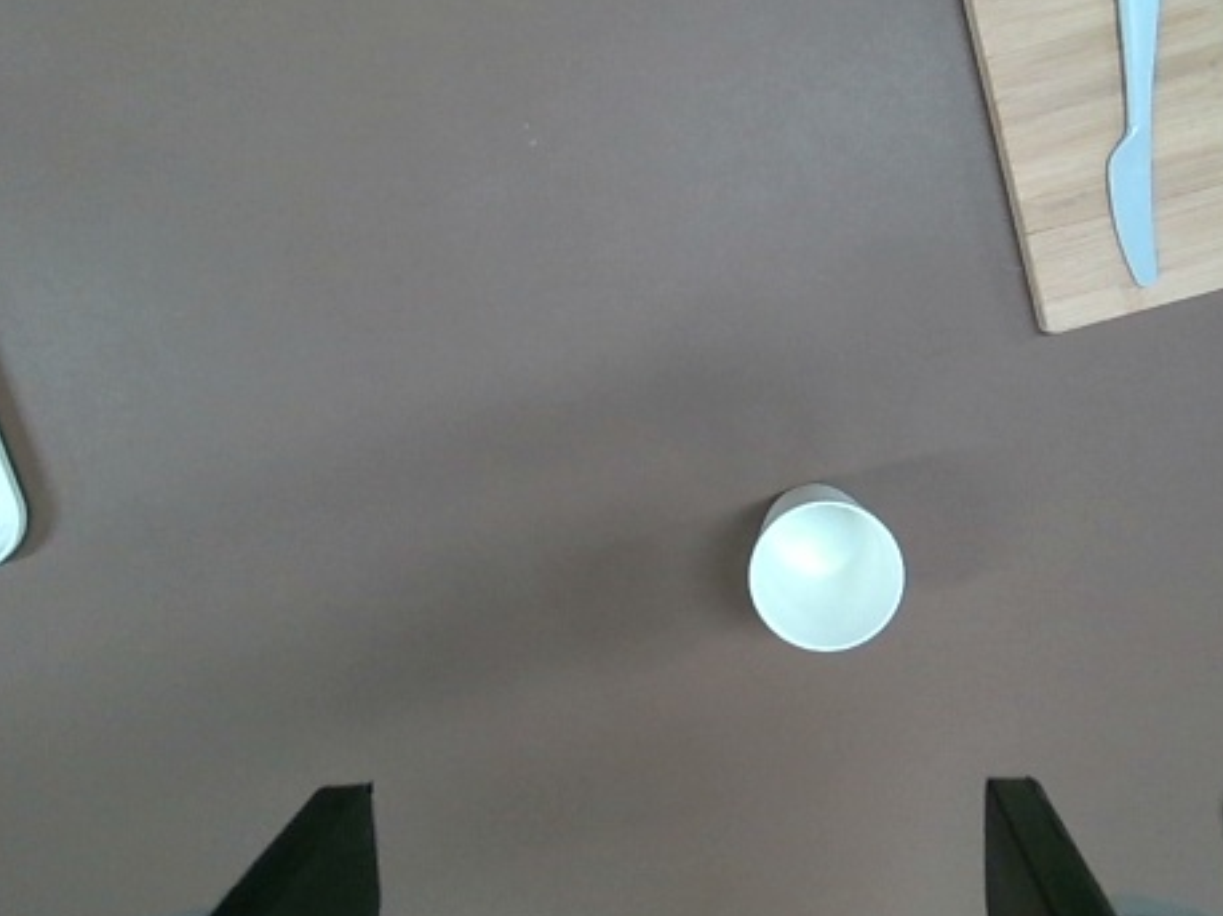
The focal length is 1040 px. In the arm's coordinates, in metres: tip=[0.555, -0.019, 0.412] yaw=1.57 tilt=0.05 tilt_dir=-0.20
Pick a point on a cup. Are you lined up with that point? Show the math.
Cup: pixel (829, 575)
Spot straight below the gripper: (728, 406)
Gap right in the picture: about 0.054 m
Gap up in the picture: about -0.092 m
Picture right, in the arm's axes = (cos(yaw), sin(yaw)) = (cos(1.57), sin(1.57)) = (0.001, 1.000)
Picture up, in the arm's axes = (-sin(yaw), cos(yaw)) = (-1.000, 0.001)
Move = gap right * picture right + gap up * picture up = 0.054 * (0.001, 1.000) + (-0.092) * (-1.000, 0.001) = (0.092, 0.054) m
Goal = tip + move = (0.555, -0.019) + (0.092, 0.054) = (0.647, 0.035) m
Distance to move = sqrt(0.092^2 + 0.054^2) = 0.107 m
Lined up (within 0.02 m)? 0.107 >= 0.02, so no
